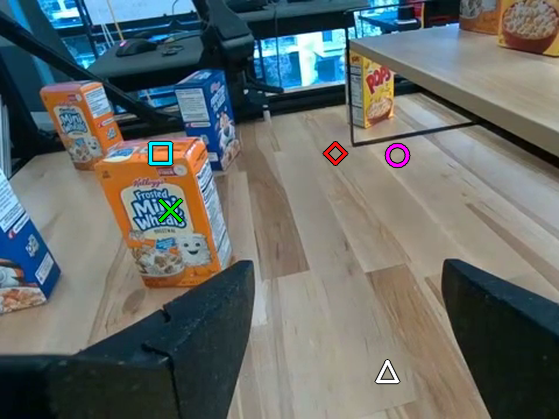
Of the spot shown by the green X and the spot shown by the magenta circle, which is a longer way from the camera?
The spot shown by the magenta circle

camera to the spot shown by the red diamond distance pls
Approx. 54.3 cm

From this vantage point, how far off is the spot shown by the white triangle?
Approx. 24.0 cm

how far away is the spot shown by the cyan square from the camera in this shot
Approx. 28.5 cm

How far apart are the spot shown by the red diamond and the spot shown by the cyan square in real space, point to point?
Approx. 31.1 cm

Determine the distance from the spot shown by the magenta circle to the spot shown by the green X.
Approx. 32.9 cm

